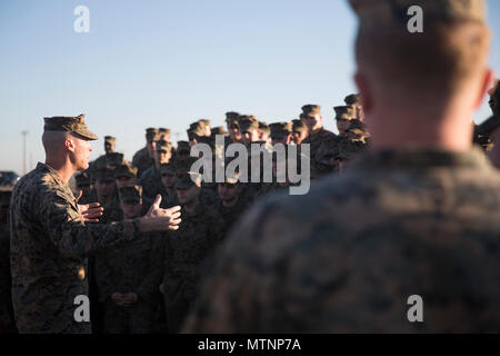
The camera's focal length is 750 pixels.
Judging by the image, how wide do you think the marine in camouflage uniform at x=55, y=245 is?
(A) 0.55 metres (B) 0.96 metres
A
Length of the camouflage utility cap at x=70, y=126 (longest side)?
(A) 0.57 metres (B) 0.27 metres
B
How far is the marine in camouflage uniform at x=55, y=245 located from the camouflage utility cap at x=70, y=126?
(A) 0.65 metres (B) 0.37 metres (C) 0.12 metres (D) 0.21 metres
A
